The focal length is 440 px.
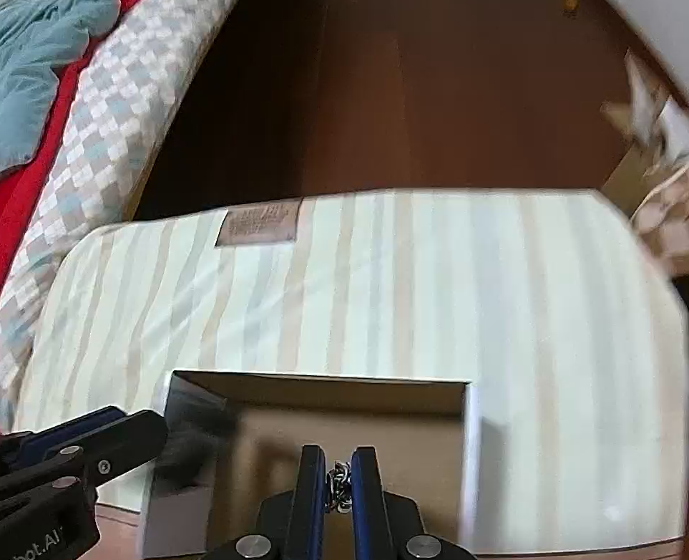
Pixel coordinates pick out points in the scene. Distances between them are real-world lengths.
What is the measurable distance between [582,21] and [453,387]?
1.527 metres

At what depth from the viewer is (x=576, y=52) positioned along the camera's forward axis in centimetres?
106.9

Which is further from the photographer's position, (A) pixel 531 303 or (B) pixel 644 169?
(B) pixel 644 169

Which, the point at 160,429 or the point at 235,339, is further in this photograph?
the point at 235,339

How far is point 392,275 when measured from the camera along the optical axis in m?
0.327

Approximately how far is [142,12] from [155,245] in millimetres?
657

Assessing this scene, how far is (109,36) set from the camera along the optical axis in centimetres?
69.8

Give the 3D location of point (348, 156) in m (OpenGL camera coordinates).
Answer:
(0.009, 0.302, -1.047)

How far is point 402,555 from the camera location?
7.2cm

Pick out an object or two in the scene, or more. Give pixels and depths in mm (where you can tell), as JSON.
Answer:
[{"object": "open cardboard box", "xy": [469, 432], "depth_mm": 193}, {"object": "silver chain", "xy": [337, 491]}]

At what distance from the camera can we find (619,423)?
0.765 feet

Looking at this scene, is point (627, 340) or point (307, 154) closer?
point (627, 340)

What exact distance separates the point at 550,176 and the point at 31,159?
98.0cm

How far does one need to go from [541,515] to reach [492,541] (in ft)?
0.113

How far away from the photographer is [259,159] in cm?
112.2

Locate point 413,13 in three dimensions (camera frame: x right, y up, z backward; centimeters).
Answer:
(23.9, 93.9, -132.7)

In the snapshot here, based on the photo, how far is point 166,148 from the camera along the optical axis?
49.90 inches

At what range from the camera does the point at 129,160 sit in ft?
1.798
